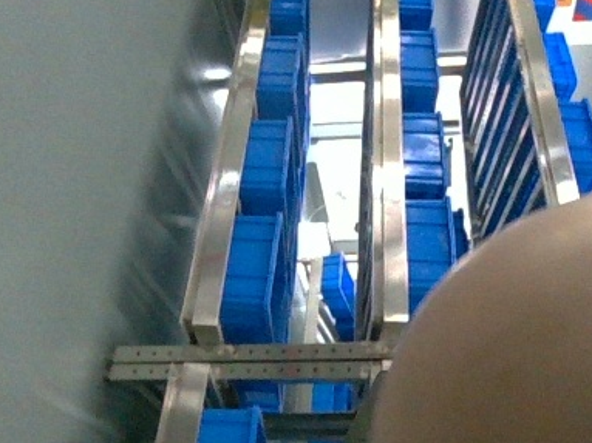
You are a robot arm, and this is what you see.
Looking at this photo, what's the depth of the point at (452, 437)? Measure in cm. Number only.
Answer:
6.7
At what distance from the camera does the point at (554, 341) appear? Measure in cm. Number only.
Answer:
6.5
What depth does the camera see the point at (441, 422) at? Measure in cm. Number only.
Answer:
6.9
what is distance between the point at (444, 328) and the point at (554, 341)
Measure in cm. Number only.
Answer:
1.4
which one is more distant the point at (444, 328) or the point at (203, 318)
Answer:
point at (203, 318)
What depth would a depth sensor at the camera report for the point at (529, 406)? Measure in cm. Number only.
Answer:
6.3
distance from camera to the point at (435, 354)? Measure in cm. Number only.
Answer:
7.4
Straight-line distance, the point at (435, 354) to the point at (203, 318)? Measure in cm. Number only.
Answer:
171.8
